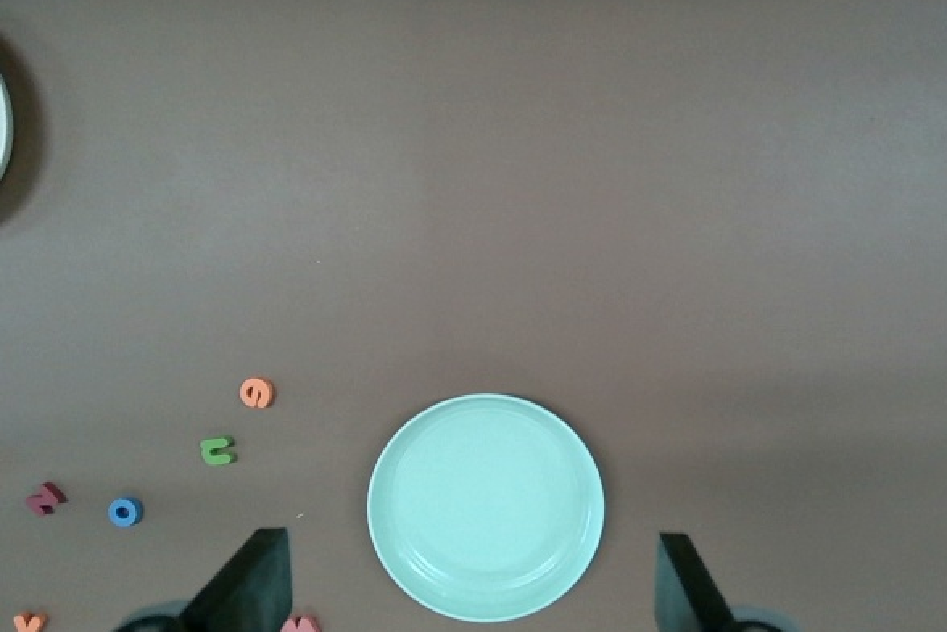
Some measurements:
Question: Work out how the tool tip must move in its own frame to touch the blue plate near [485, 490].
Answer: left: 0.6 inches; down: 5.1 inches; forward: 14.2 inches

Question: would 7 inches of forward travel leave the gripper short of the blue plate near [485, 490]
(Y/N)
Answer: Y

